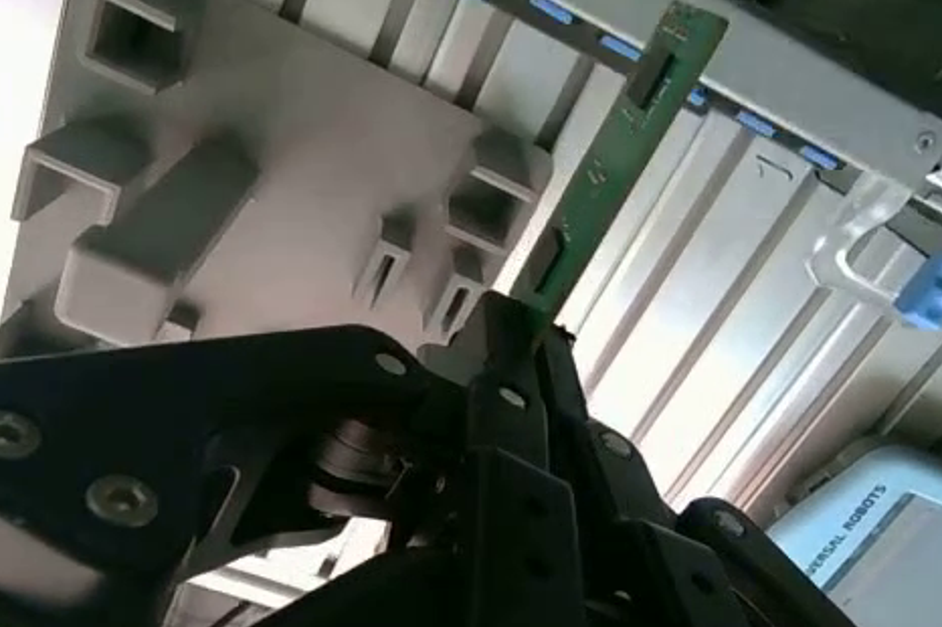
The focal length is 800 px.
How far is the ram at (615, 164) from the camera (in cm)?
14.4
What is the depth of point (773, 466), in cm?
44.8
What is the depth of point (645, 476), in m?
0.128
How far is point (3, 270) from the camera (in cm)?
38.0
